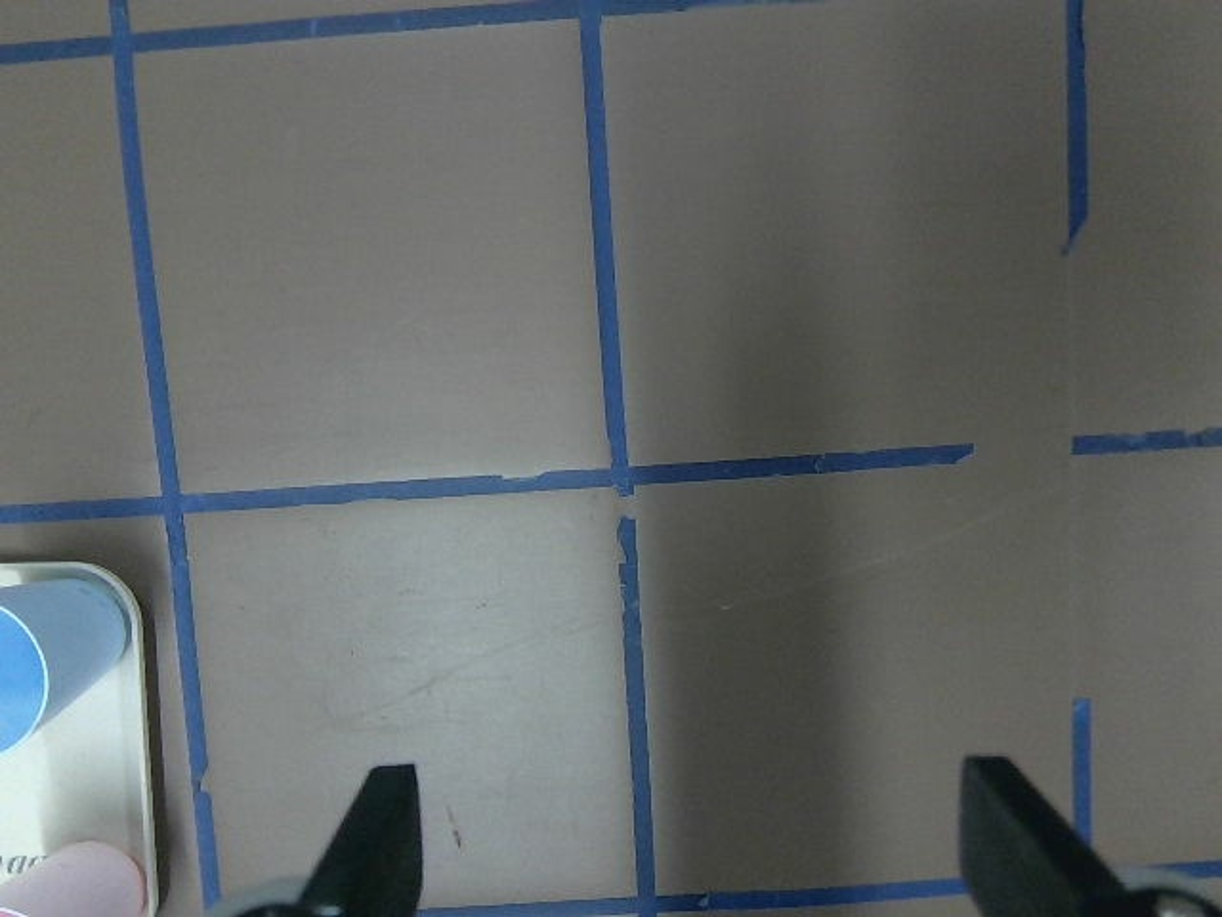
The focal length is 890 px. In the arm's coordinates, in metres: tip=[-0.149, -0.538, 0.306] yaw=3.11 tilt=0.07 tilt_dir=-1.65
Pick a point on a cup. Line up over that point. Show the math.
Cup: at (62, 625)
Going straight down, the gripper lands at: (643, 544)
Gap right in the image ≈ -0.274 m
Gap up in the image ≈ -0.025 m
Image right, in the arm's axes = (cos(yaw), sin(yaw)) = (cos(3.11), sin(3.11)) = (-1.000, 0.032)
Image up, in the arm's axes = (-sin(yaw), cos(yaw)) = (-0.032, -1.000)
Move = gap right * image right + gap up * image up = -0.274 * (-1.000, 0.032) + (-0.025) * (-0.032, -1.000) = (0.275, 0.016) m
Target = tip + move = (-0.149, -0.538) + (0.275, 0.016) = (0.126, -0.522) m
Length of the move = sqrt(0.275^2 + 0.016^2) = 0.275 m
Lined up already (within 0.02 m)? 0.275 >= 0.02, so no
